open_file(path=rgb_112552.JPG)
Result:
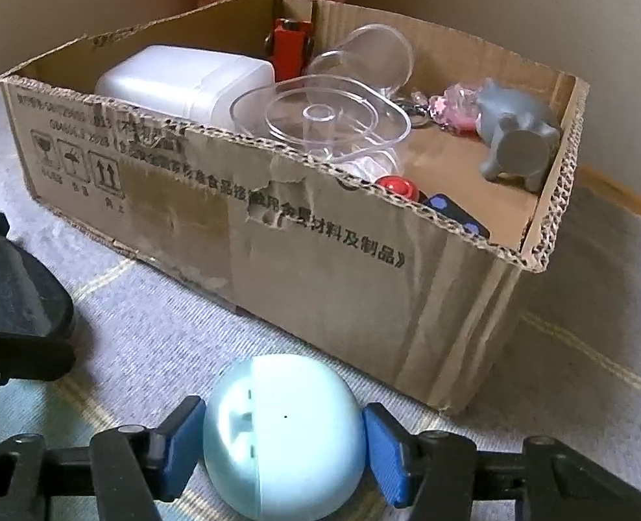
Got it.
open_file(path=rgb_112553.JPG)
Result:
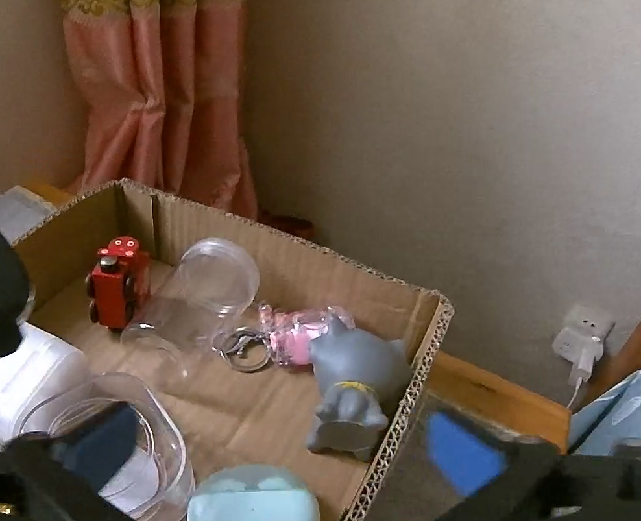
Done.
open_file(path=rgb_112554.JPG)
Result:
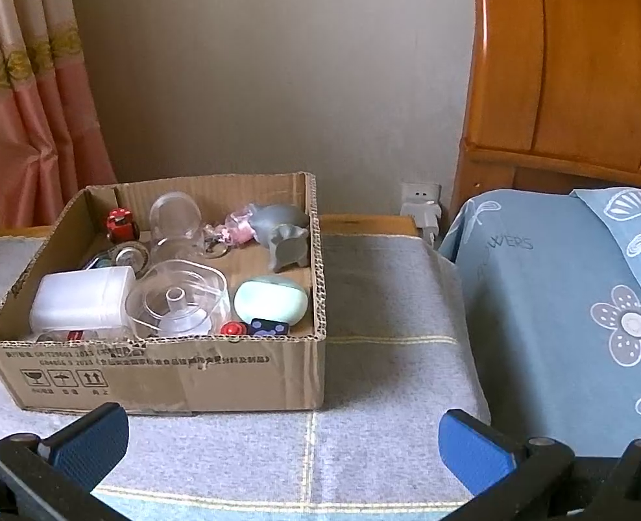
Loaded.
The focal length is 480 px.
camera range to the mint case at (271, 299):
15.2 in
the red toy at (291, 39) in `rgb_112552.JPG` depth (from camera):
11.5 in
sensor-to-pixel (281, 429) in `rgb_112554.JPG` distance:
13.1 in
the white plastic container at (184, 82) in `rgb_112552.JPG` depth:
8.9 in
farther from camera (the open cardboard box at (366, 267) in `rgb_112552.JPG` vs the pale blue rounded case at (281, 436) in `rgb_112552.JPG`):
The open cardboard box
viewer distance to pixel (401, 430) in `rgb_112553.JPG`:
7.8 in
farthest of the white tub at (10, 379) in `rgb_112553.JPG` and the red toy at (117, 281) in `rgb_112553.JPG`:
The red toy
